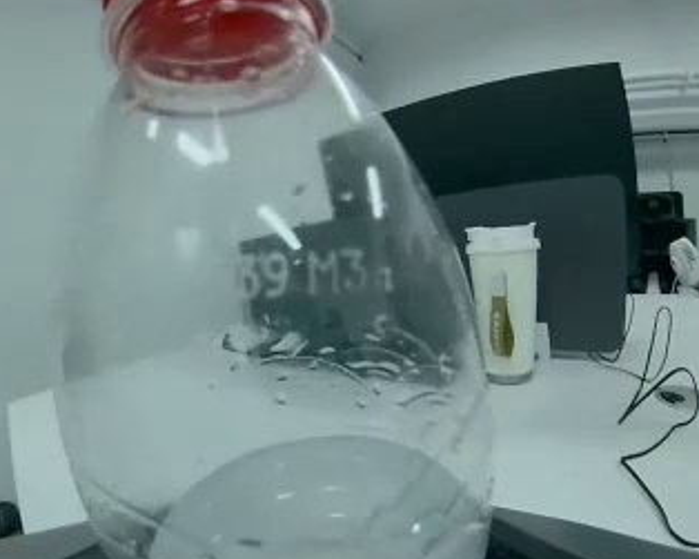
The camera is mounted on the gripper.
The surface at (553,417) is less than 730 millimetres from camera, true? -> yep
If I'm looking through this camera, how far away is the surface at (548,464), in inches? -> 9.1 inches
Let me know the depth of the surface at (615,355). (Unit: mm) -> 428 millimetres
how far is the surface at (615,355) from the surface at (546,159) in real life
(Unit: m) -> 0.336 metres
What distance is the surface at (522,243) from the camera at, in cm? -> 37.7 centimetres
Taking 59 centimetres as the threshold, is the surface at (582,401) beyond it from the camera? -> nope
